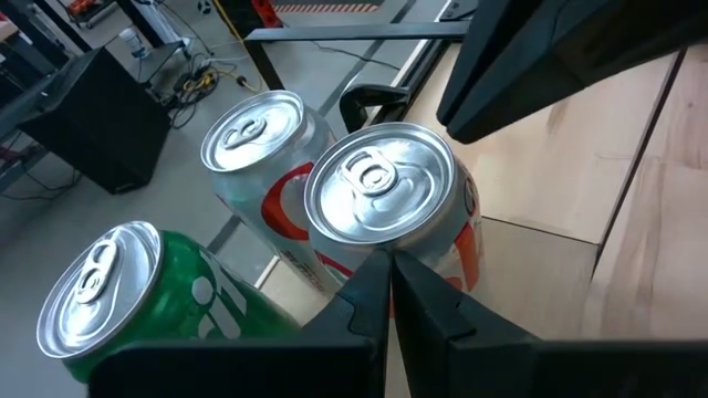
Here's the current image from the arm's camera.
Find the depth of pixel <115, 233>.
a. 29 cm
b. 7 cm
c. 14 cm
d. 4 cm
c. 14 cm

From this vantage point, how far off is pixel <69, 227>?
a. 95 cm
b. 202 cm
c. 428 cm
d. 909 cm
b. 202 cm

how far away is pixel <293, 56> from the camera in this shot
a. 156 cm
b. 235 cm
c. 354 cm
b. 235 cm

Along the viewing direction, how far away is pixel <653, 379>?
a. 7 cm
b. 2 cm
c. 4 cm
c. 4 cm

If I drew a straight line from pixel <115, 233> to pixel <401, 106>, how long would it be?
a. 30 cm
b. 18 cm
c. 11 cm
a. 30 cm

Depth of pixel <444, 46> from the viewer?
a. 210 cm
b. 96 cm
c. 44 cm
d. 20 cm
c. 44 cm

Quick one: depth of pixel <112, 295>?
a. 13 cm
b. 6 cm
a. 13 cm

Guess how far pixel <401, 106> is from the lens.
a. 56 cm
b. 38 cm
b. 38 cm

